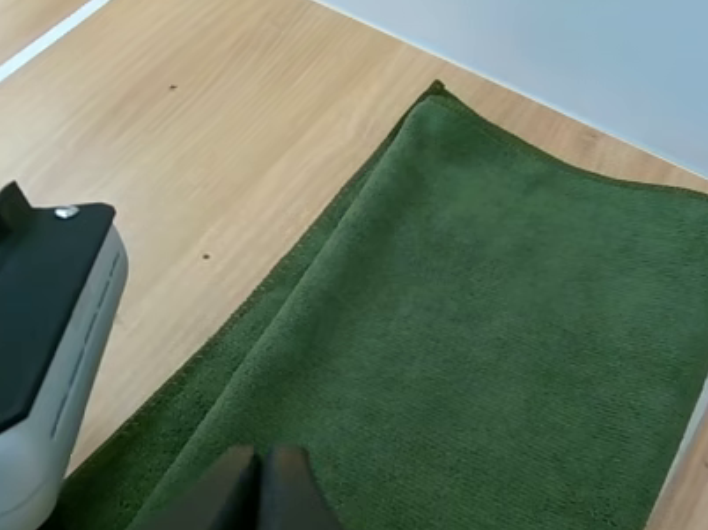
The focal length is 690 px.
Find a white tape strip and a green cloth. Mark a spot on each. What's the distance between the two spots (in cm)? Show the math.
White tape strip: pixel (59, 30), depth ~ 45.6 cm
Green cloth: pixel (485, 338), depth ~ 31.6 cm
Difference in the image plane ~ 32.4 cm
Depth difference = 45.6 - 31.6 = 14.0 cm
Total distance = sqrt(difference in the image plane**2 + depth difference**2) = sqrt(32.4**2 + 14.0**2) = 35.3 cm
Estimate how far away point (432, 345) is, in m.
0.32
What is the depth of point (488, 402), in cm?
30.1
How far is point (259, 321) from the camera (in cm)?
33.0
